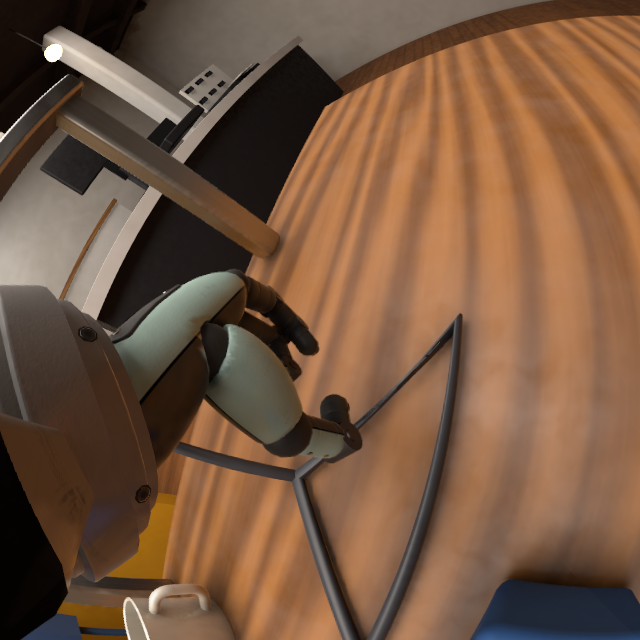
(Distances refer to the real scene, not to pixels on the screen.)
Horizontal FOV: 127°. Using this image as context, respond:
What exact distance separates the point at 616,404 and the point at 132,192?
5.469 metres

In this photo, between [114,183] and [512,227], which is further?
[114,183]

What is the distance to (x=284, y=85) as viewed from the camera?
7.729ft

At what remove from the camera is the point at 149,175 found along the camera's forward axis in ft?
0.810

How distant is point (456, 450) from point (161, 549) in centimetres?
237.1

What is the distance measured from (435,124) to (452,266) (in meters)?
0.209

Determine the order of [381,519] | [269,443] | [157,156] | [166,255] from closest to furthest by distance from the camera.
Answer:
[269,443] < [381,519] < [157,156] < [166,255]

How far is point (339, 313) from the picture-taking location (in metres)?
0.244

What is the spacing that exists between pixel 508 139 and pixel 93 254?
3.685m

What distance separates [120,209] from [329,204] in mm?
3645

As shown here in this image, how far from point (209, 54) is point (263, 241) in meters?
6.025

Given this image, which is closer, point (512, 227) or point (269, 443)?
point (269, 443)

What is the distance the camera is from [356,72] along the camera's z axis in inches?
131.27

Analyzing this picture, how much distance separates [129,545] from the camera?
3.1 centimetres

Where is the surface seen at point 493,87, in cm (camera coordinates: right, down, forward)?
(21.0, -28.1, 22.2)

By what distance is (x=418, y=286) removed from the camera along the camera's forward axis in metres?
0.201

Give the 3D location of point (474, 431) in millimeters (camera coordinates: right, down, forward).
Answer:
(85, 61, 135)

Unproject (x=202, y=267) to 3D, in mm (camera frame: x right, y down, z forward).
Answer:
(-791, -353, 1808)

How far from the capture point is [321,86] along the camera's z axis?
110.15 inches

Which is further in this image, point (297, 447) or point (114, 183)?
point (114, 183)

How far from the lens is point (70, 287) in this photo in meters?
2.342

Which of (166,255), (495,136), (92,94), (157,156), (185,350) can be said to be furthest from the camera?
(92,94)

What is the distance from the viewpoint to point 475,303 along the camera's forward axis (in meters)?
0.165
